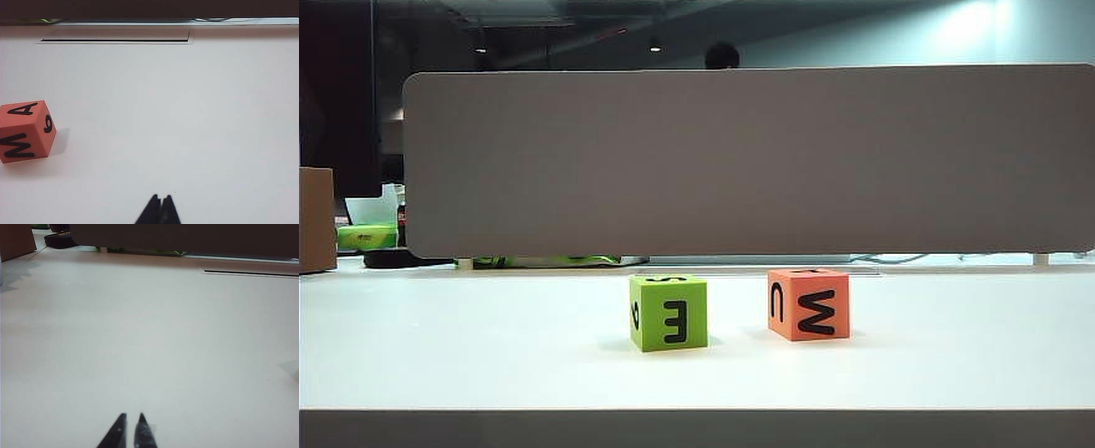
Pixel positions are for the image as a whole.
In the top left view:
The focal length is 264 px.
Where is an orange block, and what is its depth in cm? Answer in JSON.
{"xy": [26, 131], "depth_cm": 28.9}
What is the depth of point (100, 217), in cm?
24.1
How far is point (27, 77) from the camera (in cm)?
49.1
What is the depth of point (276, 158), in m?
0.30
